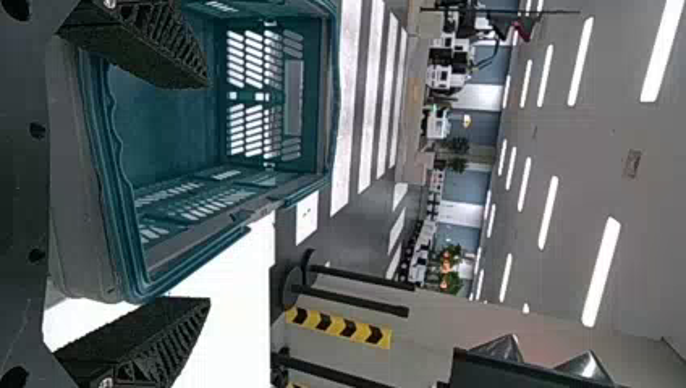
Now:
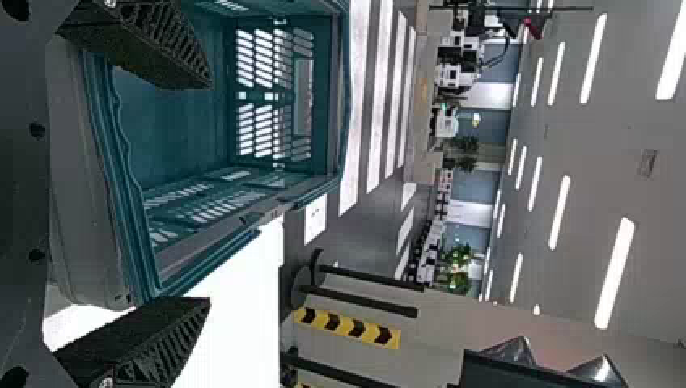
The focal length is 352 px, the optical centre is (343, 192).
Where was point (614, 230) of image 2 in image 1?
[600, 230]
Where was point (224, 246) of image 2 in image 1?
[214, 242]
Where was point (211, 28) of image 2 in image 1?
[202, 29]
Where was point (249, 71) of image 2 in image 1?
[240, 72]
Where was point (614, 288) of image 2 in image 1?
[600, 286]
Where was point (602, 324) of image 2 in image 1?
[589, 322]
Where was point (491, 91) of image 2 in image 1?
[481, 92]
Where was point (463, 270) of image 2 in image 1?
[454, 270]
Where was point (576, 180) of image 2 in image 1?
[565, 181]
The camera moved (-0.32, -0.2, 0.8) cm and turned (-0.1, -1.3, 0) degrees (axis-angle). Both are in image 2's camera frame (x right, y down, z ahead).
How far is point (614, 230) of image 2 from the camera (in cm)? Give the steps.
Match in image 1: (600, 230)
Lens distortion: small
With the camera's turn undone = (600, 230) rotated by (0.1, 1.3, 0) degrees = (612, 230)
Parallax in x = 612 − 614 = -2 px, too small to triangulate
Depth by eye ≈ 375.3 cm
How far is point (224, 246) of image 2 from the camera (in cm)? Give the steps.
Match in image 1: (214, 242)
Lens distortion: small
With the camera's turn undone = (214, 242) rotated by (0.1, 1.3, 0) degrees = (223, 241)
Parallax in y = 241 − 246 = -5 px, too small to triangulate
Depth by eye ≈ 23.0 cm
